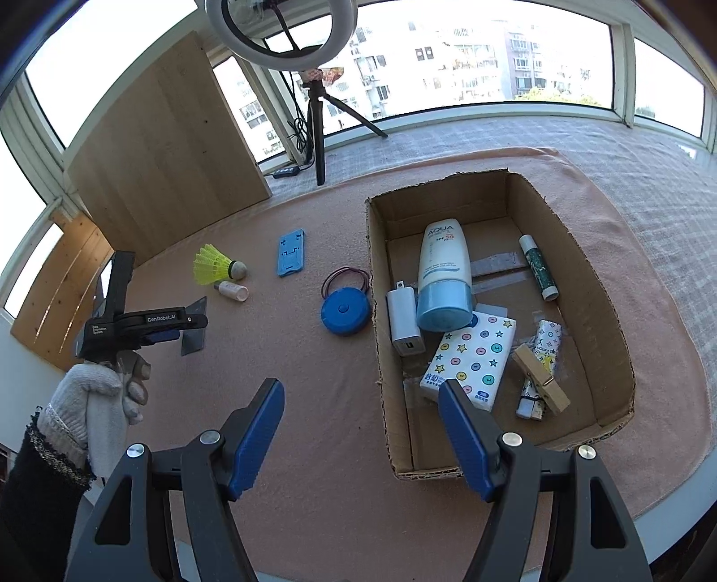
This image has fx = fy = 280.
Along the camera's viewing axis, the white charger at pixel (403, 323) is 21.1 centimeters out.
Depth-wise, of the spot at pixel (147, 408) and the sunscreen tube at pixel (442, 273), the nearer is the sunscreen tube at pixel (442, 273).
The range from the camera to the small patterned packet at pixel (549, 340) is 18.1 centimeters.
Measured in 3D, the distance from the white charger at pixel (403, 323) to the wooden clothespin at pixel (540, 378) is 11.3 centimeters.
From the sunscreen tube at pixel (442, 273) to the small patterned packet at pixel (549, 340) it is 10.5 centimeters.
